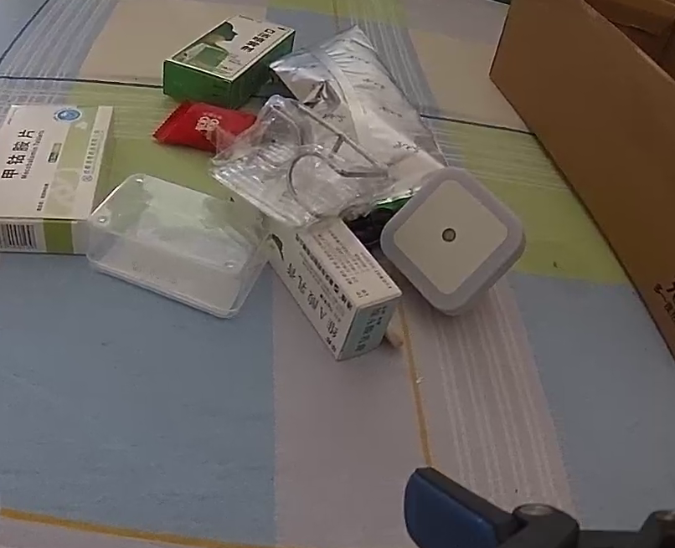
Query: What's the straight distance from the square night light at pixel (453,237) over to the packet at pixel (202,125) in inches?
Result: roughly 6.9 inches
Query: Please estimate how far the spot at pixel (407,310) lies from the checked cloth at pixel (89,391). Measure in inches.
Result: Around 6.6 inches, point to point.
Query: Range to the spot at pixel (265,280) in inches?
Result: 12.8 inches or so.
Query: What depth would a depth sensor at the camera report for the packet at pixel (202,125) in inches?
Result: That's 15.3 inches.
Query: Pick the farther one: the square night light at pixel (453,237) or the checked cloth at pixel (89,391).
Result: It would be the square night light.
